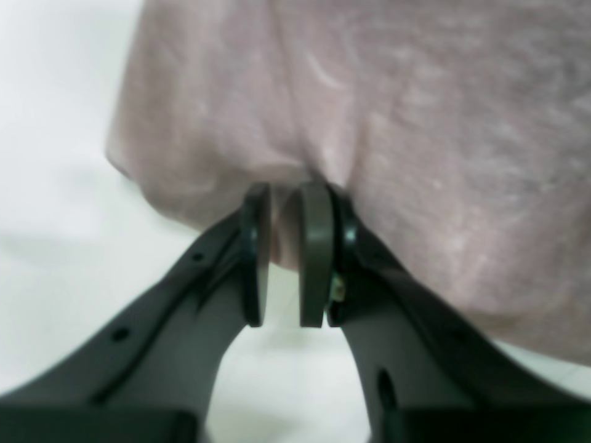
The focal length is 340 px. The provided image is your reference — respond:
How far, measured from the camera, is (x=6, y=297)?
16.3 cm

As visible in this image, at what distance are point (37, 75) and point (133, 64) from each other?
0.04 meters

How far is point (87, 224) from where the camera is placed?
0.14 meters

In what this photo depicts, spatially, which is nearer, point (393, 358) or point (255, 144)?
point (393, 358)

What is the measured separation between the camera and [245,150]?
0.11 m

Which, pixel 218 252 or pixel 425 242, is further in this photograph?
pixel 425 242

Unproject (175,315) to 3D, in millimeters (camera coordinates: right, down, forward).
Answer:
(-24, 19, 66)

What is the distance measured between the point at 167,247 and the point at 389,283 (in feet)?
0.31

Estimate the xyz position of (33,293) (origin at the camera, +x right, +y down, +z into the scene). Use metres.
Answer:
(-0.126, 0.035, 0.159)

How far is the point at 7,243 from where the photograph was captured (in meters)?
0.15

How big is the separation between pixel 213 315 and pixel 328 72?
0.280 feet

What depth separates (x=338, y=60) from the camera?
111 millimetres

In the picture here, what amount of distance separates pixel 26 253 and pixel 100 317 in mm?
43

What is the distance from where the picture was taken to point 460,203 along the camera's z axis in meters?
0.12

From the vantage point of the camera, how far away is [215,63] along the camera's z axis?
105 millimetres

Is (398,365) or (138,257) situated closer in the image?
(398,365)

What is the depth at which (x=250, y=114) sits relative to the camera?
0.11 meters

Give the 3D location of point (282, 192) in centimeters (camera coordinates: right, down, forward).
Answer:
(-0.5, -1.0, 11.7)

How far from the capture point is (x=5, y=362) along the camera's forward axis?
0.611ft

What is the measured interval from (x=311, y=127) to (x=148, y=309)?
76mm

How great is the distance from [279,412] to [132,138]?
0.14m
